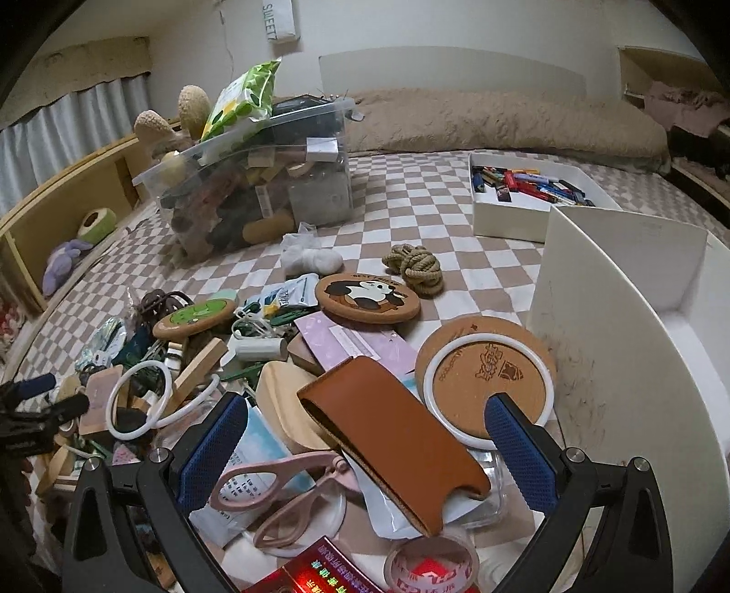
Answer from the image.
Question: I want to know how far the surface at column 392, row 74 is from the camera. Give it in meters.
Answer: 0.780 m.

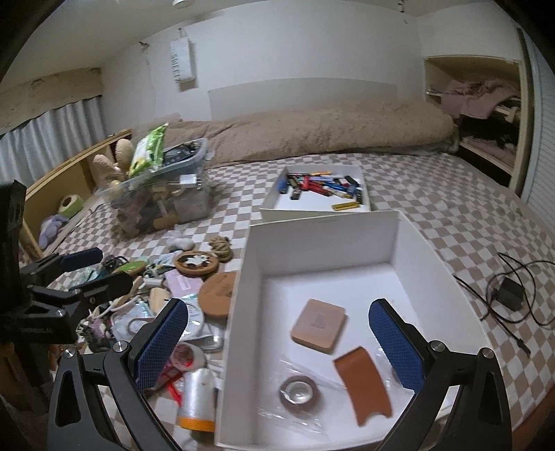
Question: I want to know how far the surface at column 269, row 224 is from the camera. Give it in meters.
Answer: 0.335 m.

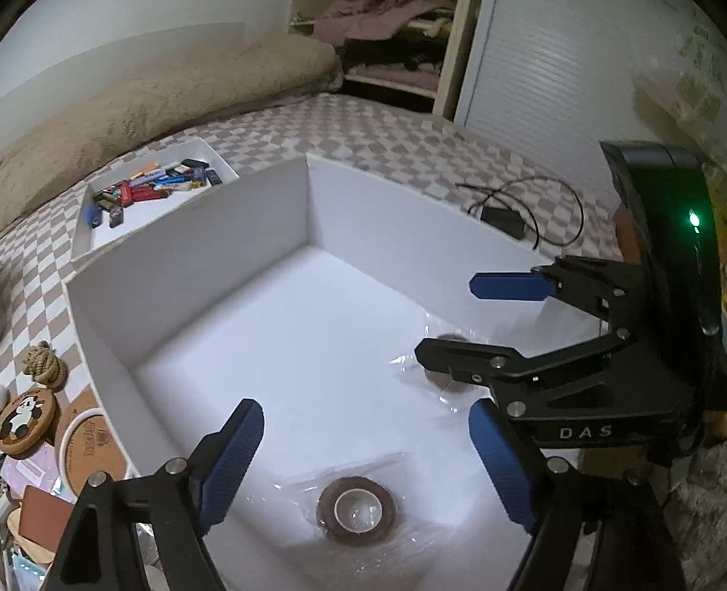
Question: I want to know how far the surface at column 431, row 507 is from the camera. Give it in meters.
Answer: 0.174 m.

